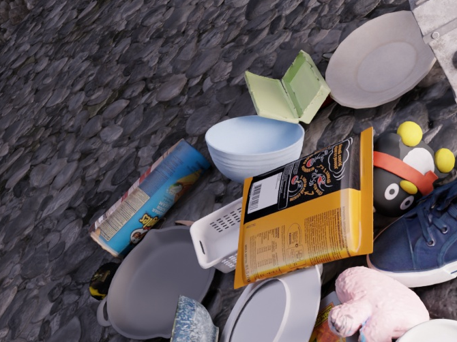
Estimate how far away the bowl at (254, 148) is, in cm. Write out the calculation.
Edges: (211, 160), (300, 125)
Real size ≈ 14.6 cm
Size in pixels = √((300 − 211)² + (160 − 125)²) = 96 px
Focal length ≈ 630 px
Depth = focal length × real size ÷ size in pixels = 630 × 14.6 ÷ 96 = 95.8 cm
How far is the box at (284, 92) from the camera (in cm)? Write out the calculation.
Edges: (253, 105), (324, 79)
Real size ≈ 12.4 cm
Size in pixels = √((324 − 253)² + (105 − 79)²) = 76 px
Depth = focal length × real size ÷ size in pixels = 630 × 12.4 ÷ 76 = 102.8 cm
